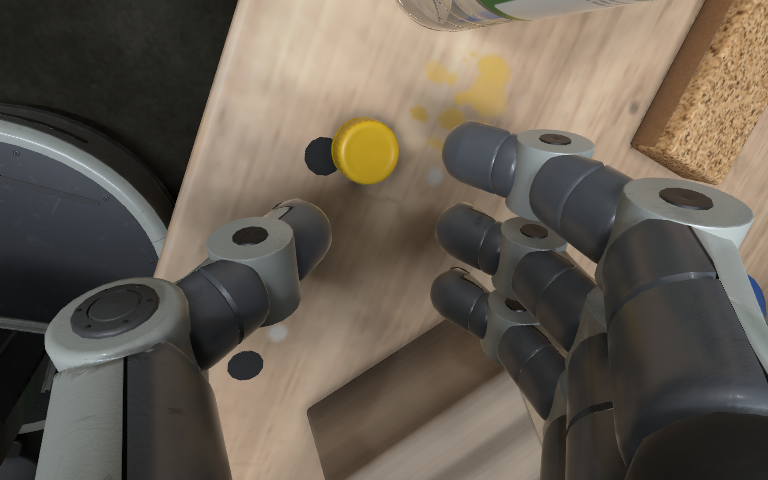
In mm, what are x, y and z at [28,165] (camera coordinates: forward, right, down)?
(669, -561, -118)

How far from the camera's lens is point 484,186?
13.3cm

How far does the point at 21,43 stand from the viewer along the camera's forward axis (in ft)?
2.667

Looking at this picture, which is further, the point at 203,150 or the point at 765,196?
the point at 765,196

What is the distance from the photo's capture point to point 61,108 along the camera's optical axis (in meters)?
0.869

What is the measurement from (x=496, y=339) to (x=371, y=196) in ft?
0.335

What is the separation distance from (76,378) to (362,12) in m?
0.175

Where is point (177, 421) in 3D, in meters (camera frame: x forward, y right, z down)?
(0.076, -0.037, 0.032)

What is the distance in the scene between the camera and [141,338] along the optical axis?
0.296 feet

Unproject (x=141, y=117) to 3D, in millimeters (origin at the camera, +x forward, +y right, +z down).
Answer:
(924, -529, -267)

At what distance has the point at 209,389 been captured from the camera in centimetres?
9.2

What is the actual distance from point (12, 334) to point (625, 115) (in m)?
0.926

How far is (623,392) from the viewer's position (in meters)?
0.058

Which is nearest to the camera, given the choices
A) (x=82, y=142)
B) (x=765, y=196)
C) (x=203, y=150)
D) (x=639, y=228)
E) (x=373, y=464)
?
(x=639, y=228)

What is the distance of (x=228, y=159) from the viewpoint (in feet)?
0.625

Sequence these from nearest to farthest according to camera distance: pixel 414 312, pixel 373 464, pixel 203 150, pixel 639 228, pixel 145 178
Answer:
1. pixel 639 228
2. pixel 203 150
3. pixel 373 464
4. pixel 414 312
5. pixel 145 178

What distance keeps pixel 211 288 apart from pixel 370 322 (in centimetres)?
14.9

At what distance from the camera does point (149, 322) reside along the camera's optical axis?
9.4cm

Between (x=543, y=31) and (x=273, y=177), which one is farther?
(x=543, y=31)

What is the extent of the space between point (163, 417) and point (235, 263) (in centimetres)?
5.0

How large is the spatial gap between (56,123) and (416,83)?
2.725 feet

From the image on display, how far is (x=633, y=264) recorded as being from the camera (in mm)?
74

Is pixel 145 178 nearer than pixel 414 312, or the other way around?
pixel 414 312
